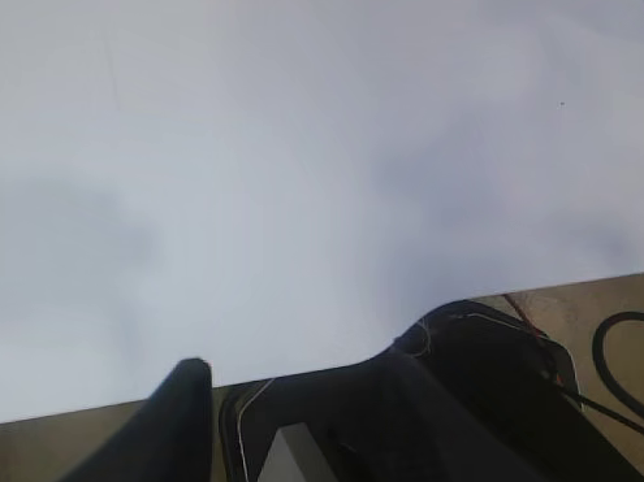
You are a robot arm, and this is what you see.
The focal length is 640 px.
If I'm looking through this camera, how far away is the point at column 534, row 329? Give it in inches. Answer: 43.5 in.
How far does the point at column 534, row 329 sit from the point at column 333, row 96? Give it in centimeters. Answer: 86.6 cm.
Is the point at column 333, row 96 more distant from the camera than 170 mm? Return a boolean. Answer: True
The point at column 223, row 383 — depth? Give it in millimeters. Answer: 325 mm.
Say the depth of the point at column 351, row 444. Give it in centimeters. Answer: 91.4 cm.
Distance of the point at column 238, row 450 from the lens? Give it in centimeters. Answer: 104.5 cm.
